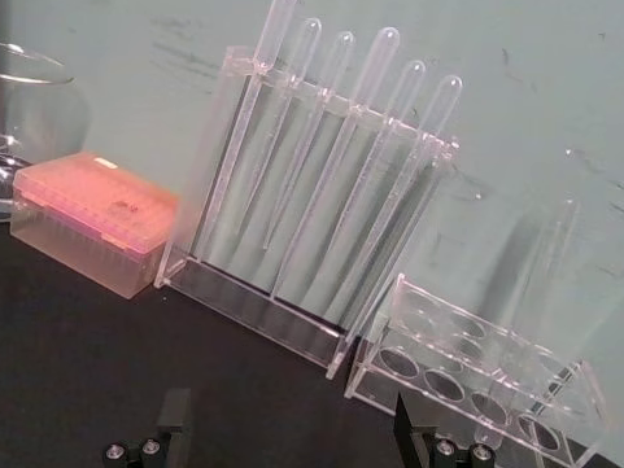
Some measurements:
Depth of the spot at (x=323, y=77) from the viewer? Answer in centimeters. 37.5
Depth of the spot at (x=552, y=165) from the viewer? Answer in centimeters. 36.7
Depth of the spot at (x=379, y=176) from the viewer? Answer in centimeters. 38.8
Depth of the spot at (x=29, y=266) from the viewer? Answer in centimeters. 35.2
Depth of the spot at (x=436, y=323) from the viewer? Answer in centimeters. 38.6
